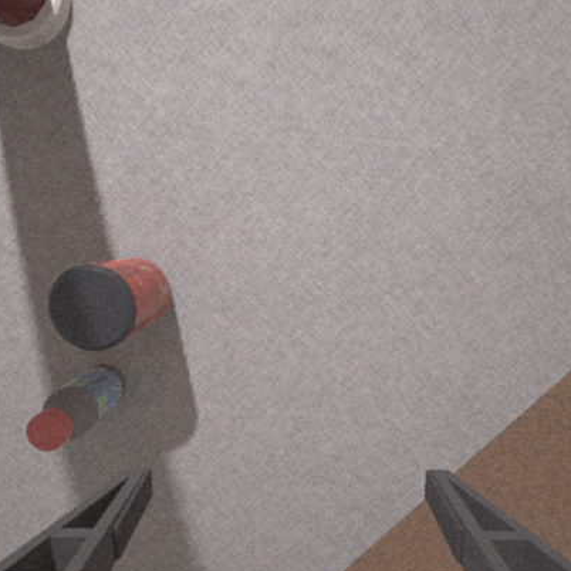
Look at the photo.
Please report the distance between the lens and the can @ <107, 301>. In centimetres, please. ~37.4 centimetres
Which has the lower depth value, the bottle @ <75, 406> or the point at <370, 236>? the bottle @ <75, 406>
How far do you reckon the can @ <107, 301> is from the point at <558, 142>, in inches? ~16.9 inches
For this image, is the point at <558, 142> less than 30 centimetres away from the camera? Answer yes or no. no
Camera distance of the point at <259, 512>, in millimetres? ~518 millimetres
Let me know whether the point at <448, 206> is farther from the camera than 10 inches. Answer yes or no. yes
